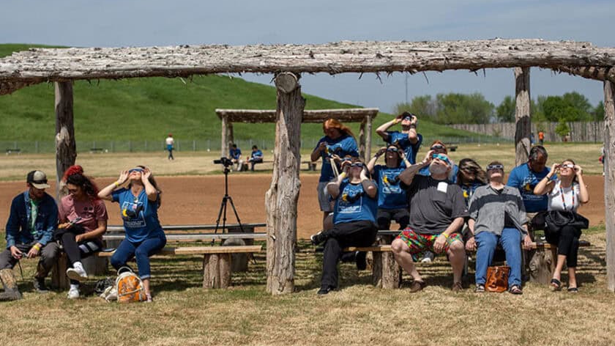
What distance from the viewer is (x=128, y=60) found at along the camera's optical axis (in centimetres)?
962

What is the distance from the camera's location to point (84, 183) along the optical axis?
9826 mm

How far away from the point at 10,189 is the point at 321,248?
15.0 metres

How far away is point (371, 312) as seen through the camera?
8.67 m

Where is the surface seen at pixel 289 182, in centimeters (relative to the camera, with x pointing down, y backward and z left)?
(10, -966, 20)

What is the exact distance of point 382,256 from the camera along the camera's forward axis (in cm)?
984

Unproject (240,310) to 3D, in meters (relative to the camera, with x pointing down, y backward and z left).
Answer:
(1.40, -8.86, 0.69)

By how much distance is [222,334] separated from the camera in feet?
25.7

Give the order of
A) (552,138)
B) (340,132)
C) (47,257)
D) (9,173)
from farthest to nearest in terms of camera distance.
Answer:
(552,138) → (9,173) → (340,132) → (47,257)

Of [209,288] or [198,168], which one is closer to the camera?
[209,288]

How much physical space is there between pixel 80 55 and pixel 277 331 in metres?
4.26

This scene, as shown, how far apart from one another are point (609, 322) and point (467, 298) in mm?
1542

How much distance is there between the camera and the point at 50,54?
1029cm

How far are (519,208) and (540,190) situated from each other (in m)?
0.31

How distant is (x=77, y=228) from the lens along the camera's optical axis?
388 inches

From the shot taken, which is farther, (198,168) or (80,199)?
(198,168)

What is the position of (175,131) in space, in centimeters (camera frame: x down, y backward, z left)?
(-378, -7892, 1207)

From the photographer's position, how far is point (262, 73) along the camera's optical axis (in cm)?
955

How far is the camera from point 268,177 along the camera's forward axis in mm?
29123

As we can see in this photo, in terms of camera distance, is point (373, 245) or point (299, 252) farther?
point (299, 252)

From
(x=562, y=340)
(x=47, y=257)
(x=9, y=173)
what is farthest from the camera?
(x=9, y=173)

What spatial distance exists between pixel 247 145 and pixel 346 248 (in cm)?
5107

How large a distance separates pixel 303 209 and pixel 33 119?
65686 millimetres
